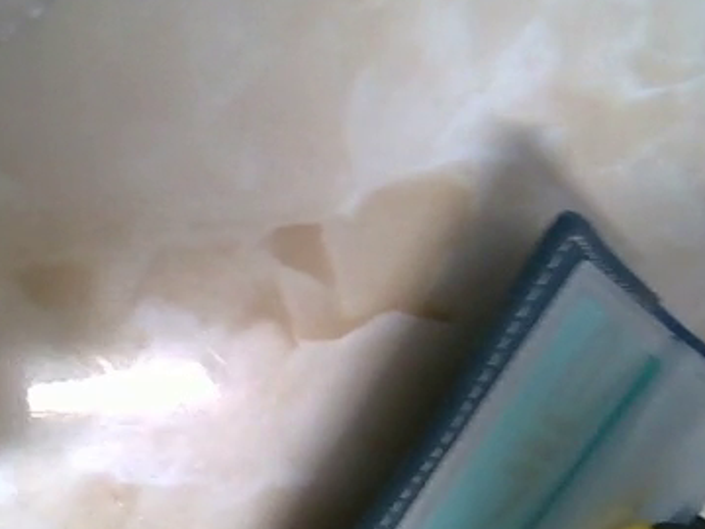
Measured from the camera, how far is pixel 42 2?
8.2cm

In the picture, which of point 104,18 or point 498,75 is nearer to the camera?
point 104,18

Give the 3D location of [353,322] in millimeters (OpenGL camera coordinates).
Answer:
(0, -10, -129)

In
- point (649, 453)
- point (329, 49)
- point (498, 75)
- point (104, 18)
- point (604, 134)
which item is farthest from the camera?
point (649, 453)

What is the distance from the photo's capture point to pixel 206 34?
9.5cm

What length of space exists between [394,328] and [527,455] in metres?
0.041

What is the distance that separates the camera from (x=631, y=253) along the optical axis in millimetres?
171

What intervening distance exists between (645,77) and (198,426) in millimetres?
101

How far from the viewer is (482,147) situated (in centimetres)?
13.2

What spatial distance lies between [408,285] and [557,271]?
0.024 metres

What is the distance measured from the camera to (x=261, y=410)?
4.85 inches

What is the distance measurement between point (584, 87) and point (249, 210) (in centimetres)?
6.7

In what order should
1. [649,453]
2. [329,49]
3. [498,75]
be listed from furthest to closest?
[649,453] → [498,75] → [329,49]

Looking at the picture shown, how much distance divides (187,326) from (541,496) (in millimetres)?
90

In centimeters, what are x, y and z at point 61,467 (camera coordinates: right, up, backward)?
(-4.1, -2.9, -10.4)

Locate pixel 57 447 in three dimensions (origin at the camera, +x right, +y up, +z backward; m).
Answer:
(-0.041, -0.026, -0.102)

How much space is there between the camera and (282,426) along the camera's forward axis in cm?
12.8

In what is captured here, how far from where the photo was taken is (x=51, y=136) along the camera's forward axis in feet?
0.287

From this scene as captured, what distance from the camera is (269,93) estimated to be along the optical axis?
0.339ft

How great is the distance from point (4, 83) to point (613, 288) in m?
0.109

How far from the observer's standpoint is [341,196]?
0.117 m

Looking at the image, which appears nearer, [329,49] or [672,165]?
[329,49]

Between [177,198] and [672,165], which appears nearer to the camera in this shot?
[177,198]
